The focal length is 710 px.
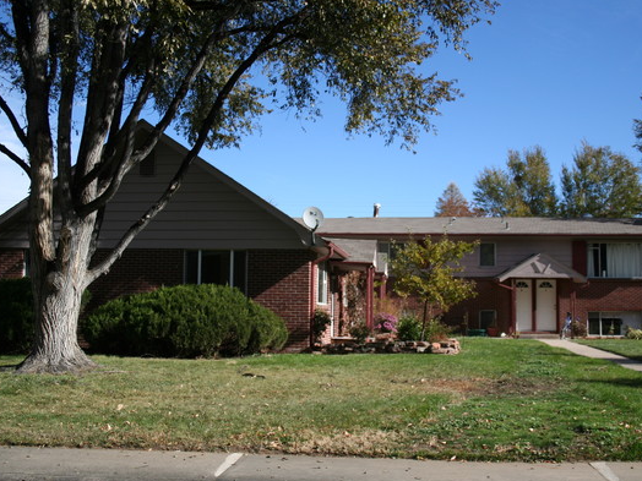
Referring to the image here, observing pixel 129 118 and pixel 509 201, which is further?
pixel 509 201

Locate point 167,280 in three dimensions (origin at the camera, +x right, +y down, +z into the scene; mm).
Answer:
(-3887, 1024, 17954)

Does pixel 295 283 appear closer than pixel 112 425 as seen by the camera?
No

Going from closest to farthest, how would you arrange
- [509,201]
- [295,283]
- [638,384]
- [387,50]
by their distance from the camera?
[638,384]
[387,50]
[295,283]
[509,201]

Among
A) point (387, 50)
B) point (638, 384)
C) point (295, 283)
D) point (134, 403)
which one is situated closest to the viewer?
point (134, 403)

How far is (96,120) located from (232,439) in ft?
23.9

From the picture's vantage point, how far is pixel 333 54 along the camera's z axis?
44.3 ft

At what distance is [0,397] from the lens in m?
9.53

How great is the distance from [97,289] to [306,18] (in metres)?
9.15

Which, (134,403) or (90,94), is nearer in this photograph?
(134,403)

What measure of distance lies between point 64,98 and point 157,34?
2145 mm

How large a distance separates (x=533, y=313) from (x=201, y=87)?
62.3 feet

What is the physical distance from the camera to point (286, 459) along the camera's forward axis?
6.71 m

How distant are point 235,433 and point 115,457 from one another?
1.27 meters

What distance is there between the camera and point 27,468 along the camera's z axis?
251 inches

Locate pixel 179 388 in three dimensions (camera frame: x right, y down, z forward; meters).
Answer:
(-2.08, 2.18, 10.44)

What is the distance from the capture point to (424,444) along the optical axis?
711 centimetres

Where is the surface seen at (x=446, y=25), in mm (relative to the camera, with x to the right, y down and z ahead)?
(2480, -4256, 13881)

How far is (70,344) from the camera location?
38.9ft

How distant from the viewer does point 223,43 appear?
1444 centimetres

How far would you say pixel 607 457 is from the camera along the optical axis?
6696 millimetres

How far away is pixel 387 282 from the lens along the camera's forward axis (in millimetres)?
29549

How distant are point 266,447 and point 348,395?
2.93 meters
